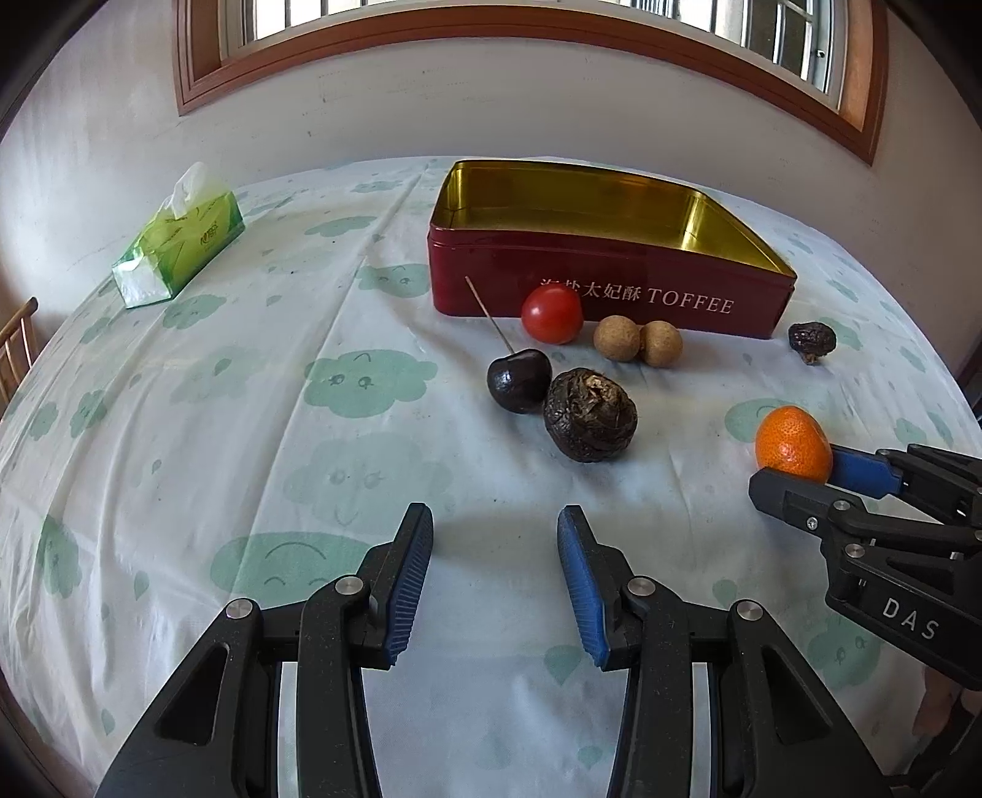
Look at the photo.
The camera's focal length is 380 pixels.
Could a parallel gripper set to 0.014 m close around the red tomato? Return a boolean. false
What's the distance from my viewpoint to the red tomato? 0.173 m
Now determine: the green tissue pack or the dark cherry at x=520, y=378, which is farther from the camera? the green tissue pack
